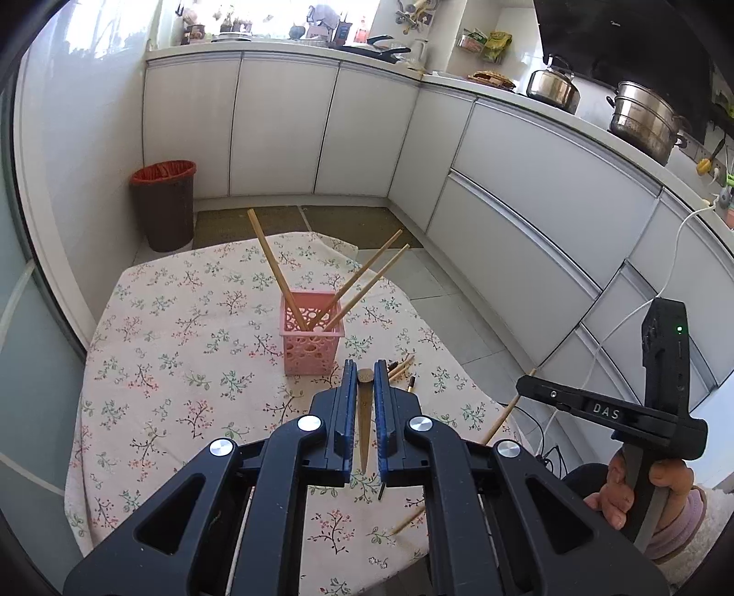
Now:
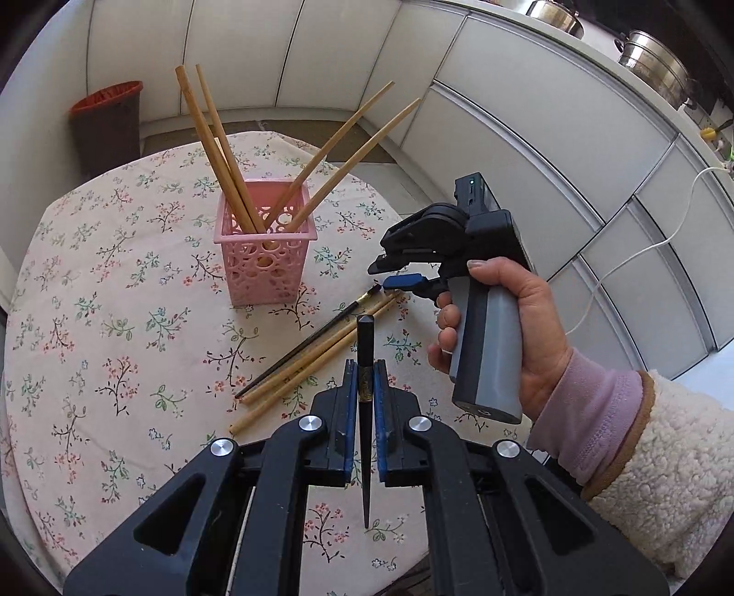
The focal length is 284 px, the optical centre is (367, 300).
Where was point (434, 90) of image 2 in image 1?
[452, 178]
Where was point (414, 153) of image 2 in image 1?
[438, 239]
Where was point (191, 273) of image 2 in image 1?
[255, 349]
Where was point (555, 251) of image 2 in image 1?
[559, 322]
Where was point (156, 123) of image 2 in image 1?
[208, 200]
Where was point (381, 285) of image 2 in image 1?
[393, 364]
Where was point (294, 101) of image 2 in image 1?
[330, 190]
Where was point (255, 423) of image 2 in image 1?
hidden
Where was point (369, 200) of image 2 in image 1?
[390, 295]
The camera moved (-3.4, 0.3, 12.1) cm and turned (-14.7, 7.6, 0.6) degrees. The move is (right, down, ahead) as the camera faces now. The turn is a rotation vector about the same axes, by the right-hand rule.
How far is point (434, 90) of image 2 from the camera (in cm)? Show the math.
Same point in image 1: (452, 178)
Lens distortion: too large to triangulate
Depth: about 76.8 cm
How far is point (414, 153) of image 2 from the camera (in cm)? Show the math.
Same point in image 1: (438, 239)
Lens distortion: too large to triangulate
Depth: about 95.5 cm
